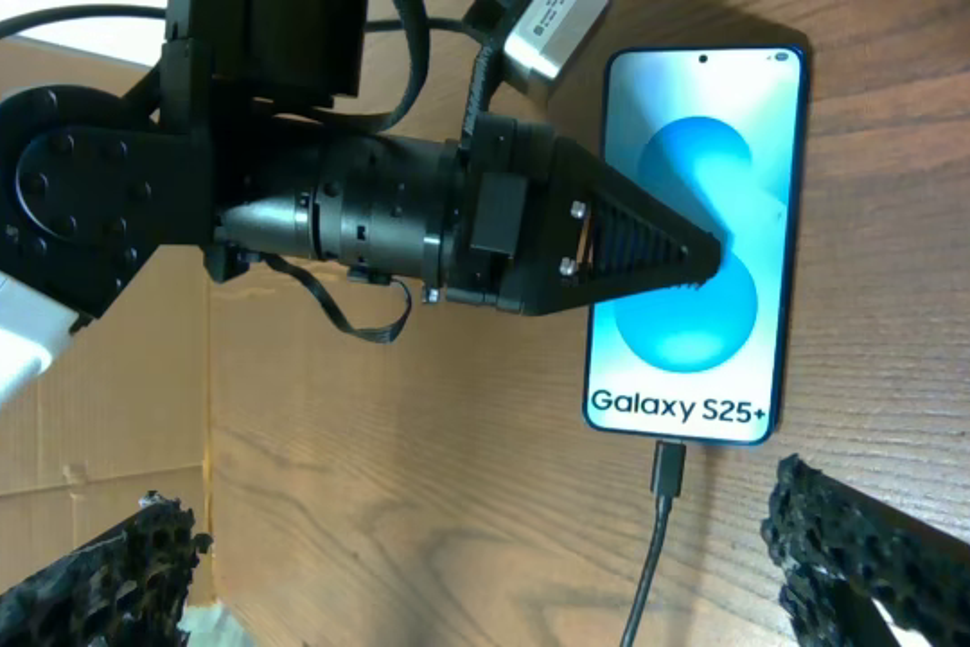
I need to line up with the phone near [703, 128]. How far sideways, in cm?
Right 10.2cm.
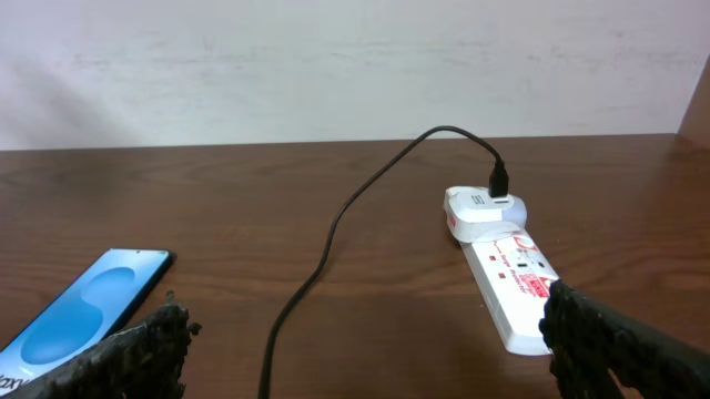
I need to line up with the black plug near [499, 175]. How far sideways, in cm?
Right 13.4cm.
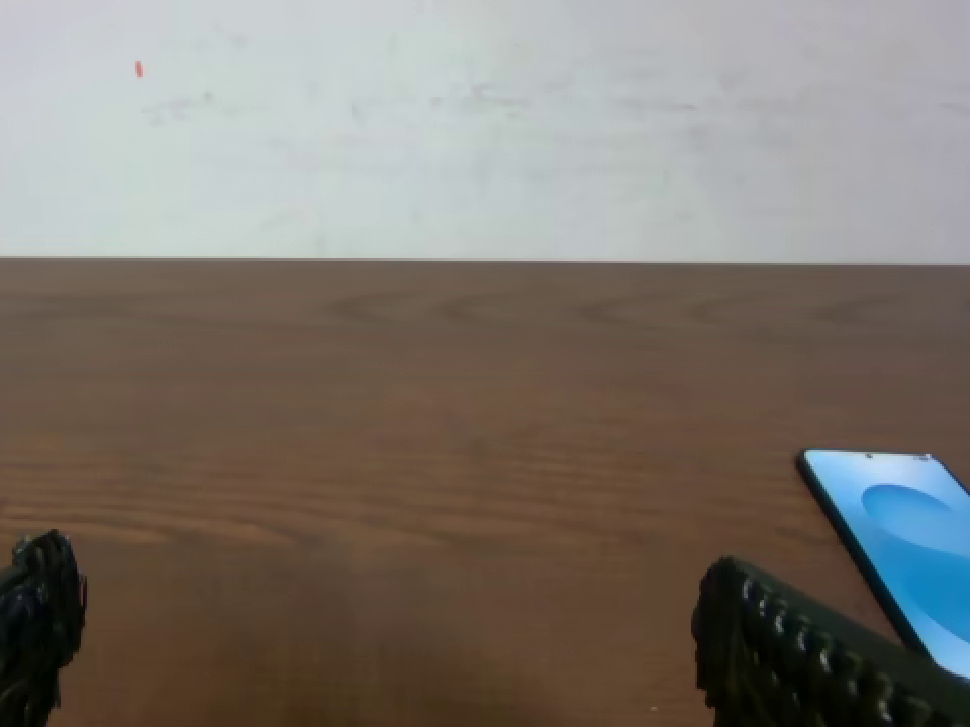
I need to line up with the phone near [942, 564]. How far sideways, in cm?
Right 25.6cm.
